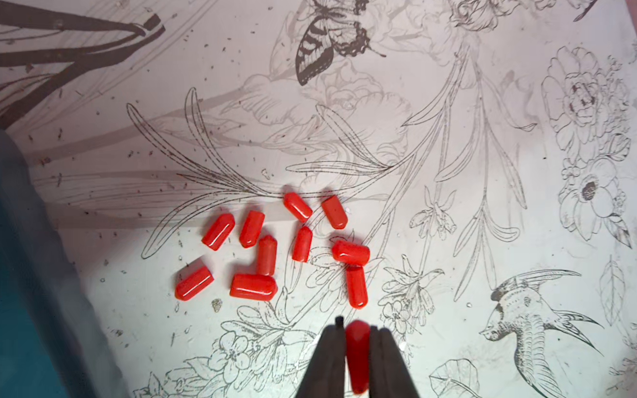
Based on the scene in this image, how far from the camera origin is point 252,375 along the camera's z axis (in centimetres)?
19.1

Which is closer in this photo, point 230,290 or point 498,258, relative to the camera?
point 230,290

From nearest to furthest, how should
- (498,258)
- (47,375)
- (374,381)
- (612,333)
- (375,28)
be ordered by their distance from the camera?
1. (374,381)
2. (47,375)
3. (375,28)
4. (498,258)
5. (612,333)

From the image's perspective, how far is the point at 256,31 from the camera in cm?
18.5

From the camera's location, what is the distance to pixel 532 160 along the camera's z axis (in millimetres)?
257

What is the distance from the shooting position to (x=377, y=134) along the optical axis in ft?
0.690

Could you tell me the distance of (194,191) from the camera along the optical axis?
0.178 metres

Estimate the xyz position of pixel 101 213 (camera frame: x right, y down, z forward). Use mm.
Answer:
(-99, 5, 167)

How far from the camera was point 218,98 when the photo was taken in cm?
18.0

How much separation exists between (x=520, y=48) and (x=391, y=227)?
0.625 ft

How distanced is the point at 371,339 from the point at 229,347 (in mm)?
120

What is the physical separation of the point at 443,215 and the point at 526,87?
0.136 meters

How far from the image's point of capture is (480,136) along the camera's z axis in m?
0.239

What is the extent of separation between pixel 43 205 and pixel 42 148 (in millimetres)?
23

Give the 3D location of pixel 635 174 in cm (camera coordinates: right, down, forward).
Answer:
(33.6, -2.3, 30.5)

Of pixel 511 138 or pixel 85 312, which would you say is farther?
pixel 511 138

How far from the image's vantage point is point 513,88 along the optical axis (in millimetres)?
249

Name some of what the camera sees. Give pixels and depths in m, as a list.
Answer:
- counter (462, 227): 0.234 m
